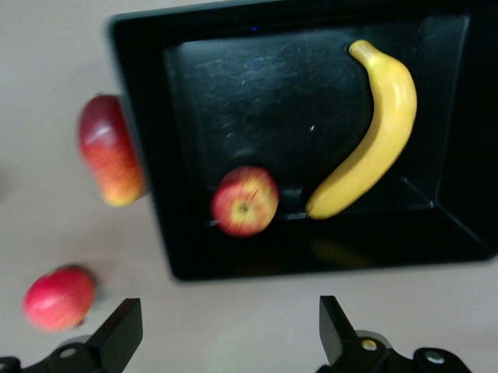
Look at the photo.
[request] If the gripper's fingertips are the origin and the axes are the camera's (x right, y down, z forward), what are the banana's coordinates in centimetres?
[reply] (13.7, -10.1, 13.8)
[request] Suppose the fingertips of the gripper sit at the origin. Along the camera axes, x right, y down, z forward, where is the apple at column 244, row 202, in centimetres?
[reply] (0.4, -5.0, 13.8)
